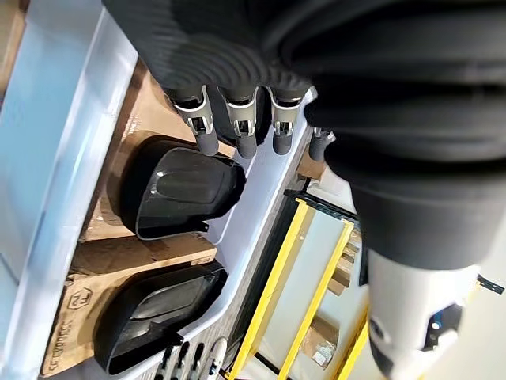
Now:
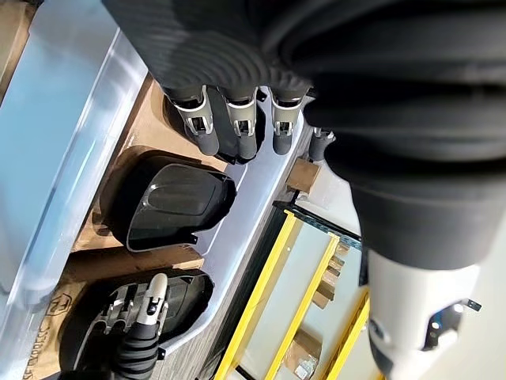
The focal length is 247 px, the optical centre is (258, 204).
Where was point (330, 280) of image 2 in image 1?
[345, 267]
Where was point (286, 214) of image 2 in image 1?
[298, 203]
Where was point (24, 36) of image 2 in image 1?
[21, 26]
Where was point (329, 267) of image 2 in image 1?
[344, 255]
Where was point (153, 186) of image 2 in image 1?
[160, 173]
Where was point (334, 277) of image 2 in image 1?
[349, 264]
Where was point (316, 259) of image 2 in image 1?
[330, 246]
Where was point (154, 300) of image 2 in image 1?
moved
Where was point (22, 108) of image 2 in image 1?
[24, 99]
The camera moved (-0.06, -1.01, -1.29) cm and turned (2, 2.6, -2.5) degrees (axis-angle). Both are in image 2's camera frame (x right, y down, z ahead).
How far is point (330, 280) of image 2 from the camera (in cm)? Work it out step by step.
In image 1: (345, 267)
Lens distortion: small
With the camera's turn undone = (345, 267) rotated by (-2, -2.6, 2.5) degrees = (330, 279)
Shift in y = 279 − 280 = -1 px, too small to triangulate
Depth by eye ≈ 124.7 cm
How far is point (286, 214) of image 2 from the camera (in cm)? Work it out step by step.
In image 1: (298, 203)
Lens distortion: small
With the camera's turn undone = (298, 203) rotated by (-2, -2.6, 2.5) degrees = (286, 213)
Shift in y = 213 − 214 = -1 px, too small to triangulate
Depth by eye ≈ 132.4 cm
